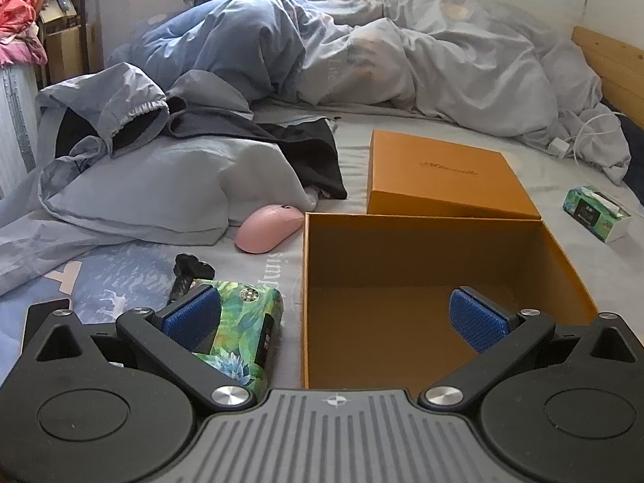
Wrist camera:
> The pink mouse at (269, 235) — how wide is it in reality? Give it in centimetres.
About 5.4 centimetres, judging by the image.
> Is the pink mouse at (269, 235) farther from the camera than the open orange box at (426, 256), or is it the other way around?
That would be the pink mouse.
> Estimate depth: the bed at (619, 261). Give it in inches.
Roughly 19.2 inches from the viewpoint.
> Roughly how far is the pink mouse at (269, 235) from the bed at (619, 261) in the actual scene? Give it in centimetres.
approx 58.7 centimetres
